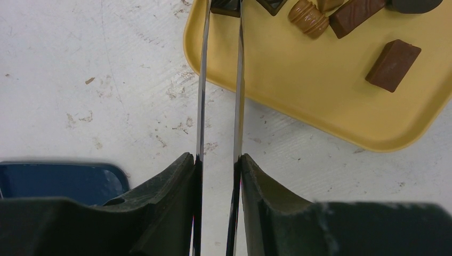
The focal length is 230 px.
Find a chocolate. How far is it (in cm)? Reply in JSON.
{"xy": [399, 54], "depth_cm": 17.4}
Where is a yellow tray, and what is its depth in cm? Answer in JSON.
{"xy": [305, 73], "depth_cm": 20.3}
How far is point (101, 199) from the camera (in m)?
0.278
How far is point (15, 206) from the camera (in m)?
0.033
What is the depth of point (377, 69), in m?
0.181
